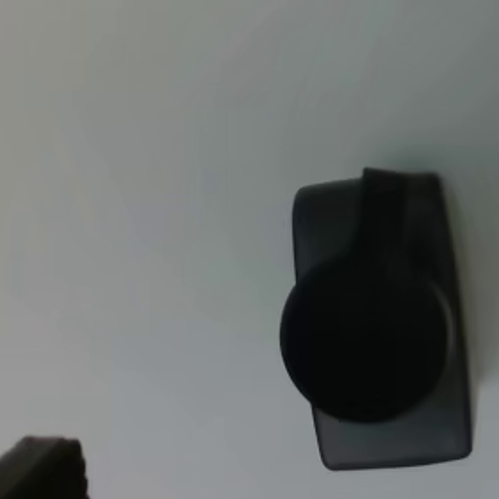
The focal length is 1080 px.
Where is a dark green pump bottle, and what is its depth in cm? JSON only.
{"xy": [378, 327], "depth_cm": 19.8}
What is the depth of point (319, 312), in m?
0.199
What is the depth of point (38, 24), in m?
0.343
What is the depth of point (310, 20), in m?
0.336
